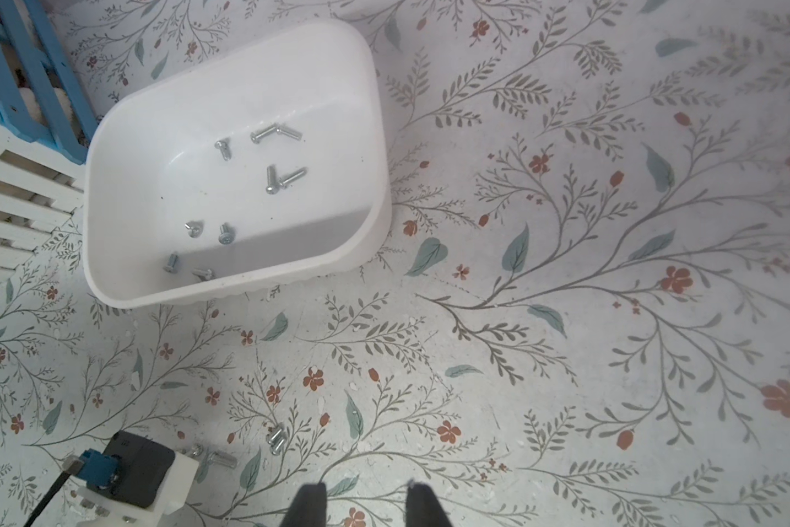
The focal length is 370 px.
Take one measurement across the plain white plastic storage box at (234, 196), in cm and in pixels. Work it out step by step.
True size ≈ 17.0 cm
Edges: (206, 61), (255, 290)
Size in the image = sqrt((255 - 206)^2 + (290 - 61)^2) = 234 px
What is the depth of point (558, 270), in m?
0.246
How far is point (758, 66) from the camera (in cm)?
22.9
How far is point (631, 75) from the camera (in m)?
0.250
